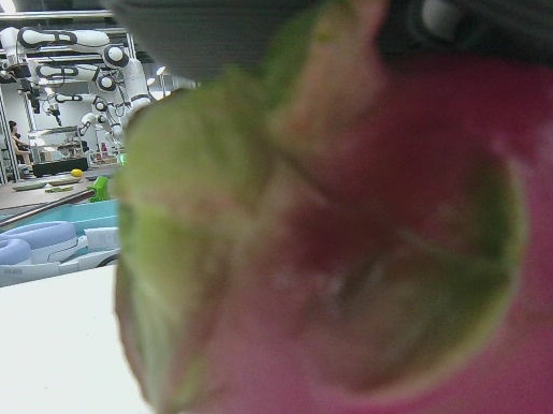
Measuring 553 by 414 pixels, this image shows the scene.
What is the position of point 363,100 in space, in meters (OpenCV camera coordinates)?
(0.013, -0.016, 0.074)

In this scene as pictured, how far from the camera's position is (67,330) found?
1.100ft

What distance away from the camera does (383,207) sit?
0.233 ft

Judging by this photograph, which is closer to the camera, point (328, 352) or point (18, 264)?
point (328, 352)

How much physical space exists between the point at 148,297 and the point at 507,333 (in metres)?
0.055

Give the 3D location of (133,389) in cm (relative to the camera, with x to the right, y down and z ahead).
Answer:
(-6.9, 8.9, 24.4)

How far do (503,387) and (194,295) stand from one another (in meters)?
0.048

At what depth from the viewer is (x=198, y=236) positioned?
7.7cm

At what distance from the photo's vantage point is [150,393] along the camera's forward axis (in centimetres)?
8.5

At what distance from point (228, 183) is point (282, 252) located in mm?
13

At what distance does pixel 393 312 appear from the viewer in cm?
7.0

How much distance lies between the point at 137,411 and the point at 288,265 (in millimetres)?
184

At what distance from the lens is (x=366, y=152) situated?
0.073m

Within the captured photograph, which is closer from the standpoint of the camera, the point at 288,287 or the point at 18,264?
the point at 288,287

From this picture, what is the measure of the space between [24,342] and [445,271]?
1.066ft

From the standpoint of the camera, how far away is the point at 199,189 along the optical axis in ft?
0.249

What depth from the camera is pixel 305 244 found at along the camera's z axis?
73 millimetres

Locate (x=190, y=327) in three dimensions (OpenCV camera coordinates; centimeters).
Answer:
(-1.4, 1.9, 7.9)

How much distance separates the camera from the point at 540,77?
0.072 meters
